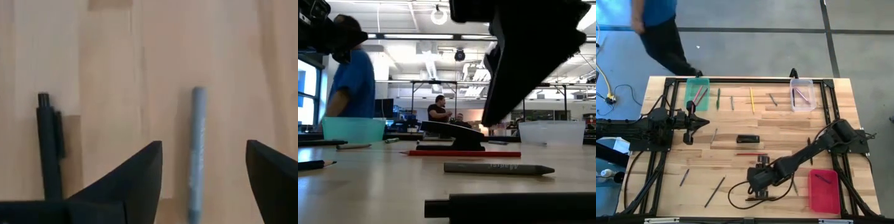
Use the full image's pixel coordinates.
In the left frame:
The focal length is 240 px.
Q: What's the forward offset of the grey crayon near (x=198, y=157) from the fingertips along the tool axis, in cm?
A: 3 cm.
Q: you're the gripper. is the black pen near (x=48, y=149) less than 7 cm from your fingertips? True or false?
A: False.
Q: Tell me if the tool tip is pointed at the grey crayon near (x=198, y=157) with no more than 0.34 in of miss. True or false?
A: False.
